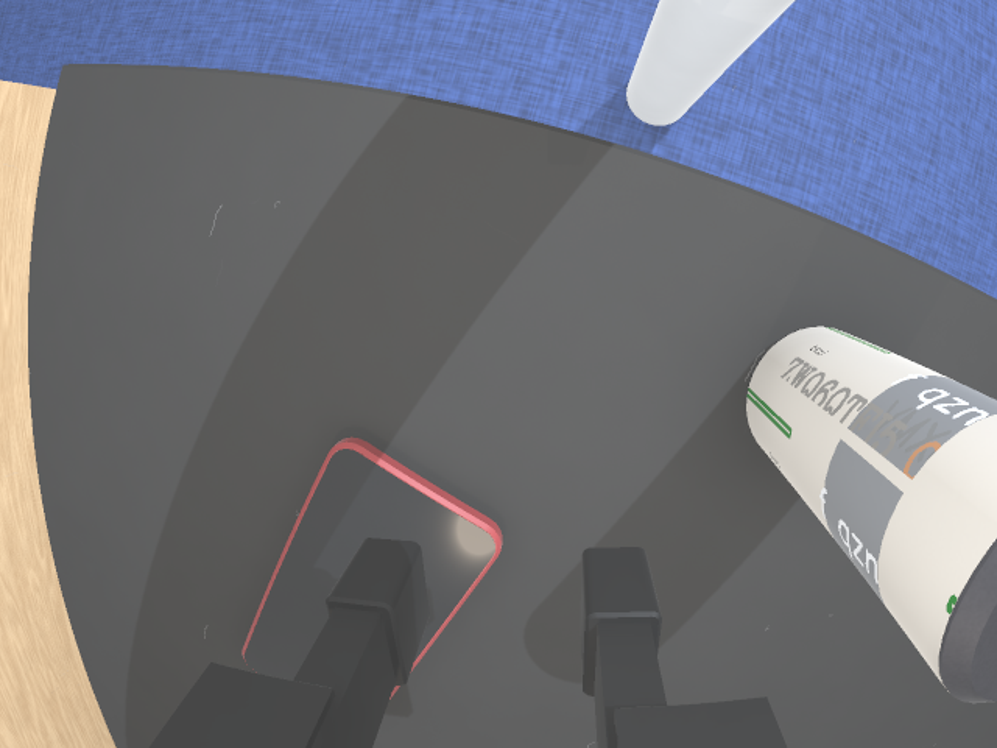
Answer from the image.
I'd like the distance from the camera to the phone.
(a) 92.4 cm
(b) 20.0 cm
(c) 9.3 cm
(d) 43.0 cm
b
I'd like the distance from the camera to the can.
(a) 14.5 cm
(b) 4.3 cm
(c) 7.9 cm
c
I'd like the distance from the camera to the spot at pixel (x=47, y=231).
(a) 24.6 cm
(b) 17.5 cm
b
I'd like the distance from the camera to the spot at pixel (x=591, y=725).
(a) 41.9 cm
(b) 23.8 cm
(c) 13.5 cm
b
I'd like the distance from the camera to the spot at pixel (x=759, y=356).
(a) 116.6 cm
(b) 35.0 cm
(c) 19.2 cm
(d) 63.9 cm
c
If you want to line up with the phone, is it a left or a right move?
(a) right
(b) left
b
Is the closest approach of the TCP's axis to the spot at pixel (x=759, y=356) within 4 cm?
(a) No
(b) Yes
a
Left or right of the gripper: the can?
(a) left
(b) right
b
